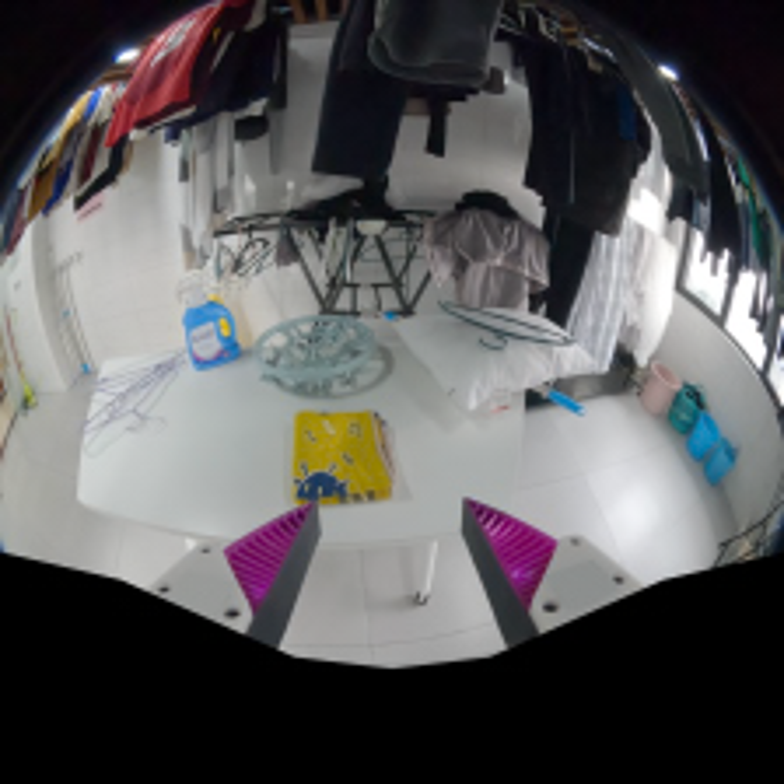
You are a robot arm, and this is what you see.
Q1. With the gripper opened to 37 cm, will the yellow towel at <337, 460> fit between the fingers?
A1. Yep.

